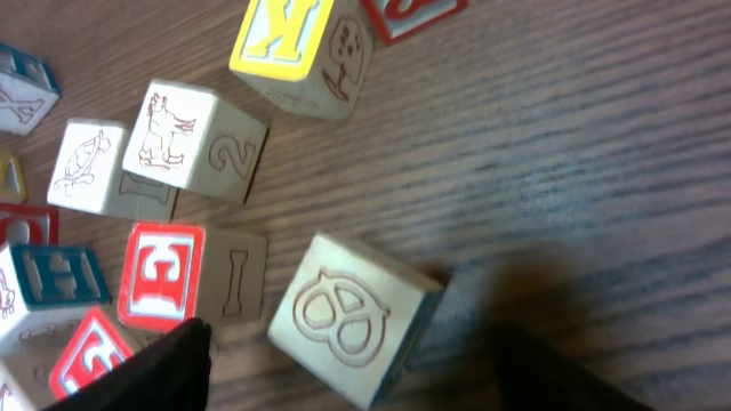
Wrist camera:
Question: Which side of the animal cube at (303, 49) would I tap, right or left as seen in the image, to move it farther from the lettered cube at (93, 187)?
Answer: Left

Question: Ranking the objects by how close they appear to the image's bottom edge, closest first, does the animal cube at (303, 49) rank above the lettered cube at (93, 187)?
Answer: No

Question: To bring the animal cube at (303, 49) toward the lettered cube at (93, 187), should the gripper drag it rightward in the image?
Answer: No

